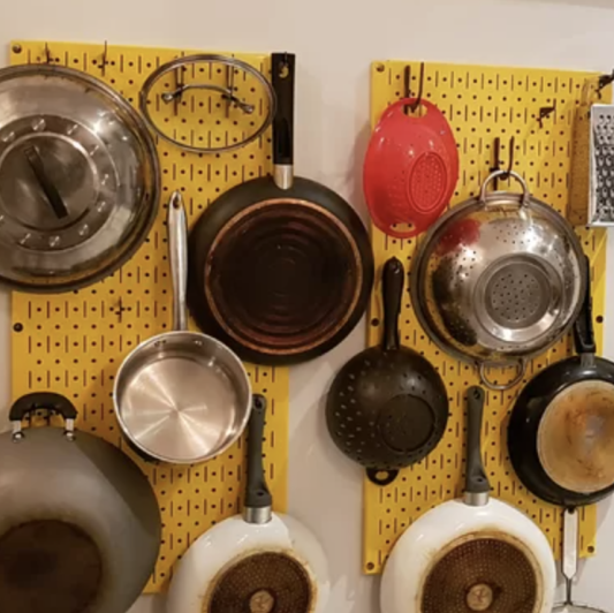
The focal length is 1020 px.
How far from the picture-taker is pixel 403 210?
1497 millimetres

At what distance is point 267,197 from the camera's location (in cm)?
150

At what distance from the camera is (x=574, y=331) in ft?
5.38

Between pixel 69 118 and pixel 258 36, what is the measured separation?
12.1 inches

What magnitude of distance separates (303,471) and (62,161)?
0.60 metres

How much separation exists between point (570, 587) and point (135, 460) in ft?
2.51

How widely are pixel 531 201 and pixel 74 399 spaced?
76 cm

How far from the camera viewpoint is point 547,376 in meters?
1.63

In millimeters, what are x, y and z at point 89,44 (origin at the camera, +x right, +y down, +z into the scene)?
(-311, -376, 1477)

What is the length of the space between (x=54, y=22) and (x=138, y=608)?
0.88 meters

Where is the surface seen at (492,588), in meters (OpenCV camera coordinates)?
(0.30, 0.45, 1.61)

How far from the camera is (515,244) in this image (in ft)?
5.09

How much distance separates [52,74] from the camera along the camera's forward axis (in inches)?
56.8

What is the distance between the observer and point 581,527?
67.0 inches

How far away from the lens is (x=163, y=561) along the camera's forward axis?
1.57 meters

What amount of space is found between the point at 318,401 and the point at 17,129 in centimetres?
60

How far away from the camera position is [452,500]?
5.41ft

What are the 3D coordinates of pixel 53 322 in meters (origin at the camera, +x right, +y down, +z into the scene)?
(-0.37, 0.02, 1.50)
